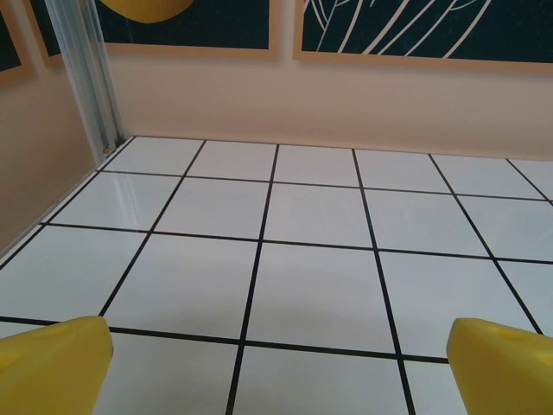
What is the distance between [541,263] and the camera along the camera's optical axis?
0.28 meters

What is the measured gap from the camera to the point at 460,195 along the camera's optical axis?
368 mm

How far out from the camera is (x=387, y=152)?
17.70 inches

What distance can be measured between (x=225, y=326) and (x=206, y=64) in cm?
35.3

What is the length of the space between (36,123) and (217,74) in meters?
0.22

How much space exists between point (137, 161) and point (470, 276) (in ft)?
1.22

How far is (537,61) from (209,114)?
41.9 cm

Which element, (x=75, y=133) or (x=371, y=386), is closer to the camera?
(x=371, y=386)

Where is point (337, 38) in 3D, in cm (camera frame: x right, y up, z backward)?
(7.7, 21.0, -41.7)

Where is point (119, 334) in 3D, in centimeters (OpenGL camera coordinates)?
(-10.1, -8.1, -22.2)

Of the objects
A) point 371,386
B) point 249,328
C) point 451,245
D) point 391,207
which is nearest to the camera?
point 371,386

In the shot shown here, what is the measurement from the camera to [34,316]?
0.23m

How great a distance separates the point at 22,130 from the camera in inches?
14.30

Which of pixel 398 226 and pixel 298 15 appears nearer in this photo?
pixel 398 226

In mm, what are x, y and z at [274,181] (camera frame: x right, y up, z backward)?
(-1, 32, -386)

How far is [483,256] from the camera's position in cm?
29.0

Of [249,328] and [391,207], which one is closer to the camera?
[249,328]

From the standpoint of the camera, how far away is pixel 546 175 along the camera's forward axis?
16.16 inches

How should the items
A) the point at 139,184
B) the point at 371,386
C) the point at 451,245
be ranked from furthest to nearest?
the point at 139,184 > the point at 451,245 > the point at 371,386

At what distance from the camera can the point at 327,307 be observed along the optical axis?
0.24 m

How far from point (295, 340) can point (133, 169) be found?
28.4cm

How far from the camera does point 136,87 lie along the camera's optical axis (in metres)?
0.48

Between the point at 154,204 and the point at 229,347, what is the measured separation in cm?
18.1
